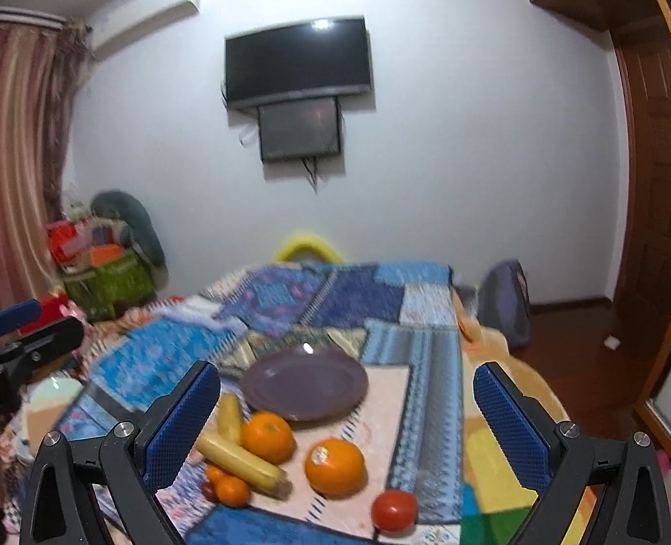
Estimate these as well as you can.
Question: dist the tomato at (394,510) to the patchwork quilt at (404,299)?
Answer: approximately 49.8 cm

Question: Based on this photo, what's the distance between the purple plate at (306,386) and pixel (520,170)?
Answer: approximately 156.3 cm

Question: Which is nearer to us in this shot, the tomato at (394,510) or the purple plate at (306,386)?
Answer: the tomato

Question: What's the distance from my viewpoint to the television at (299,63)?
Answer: approximately 120.1 cm

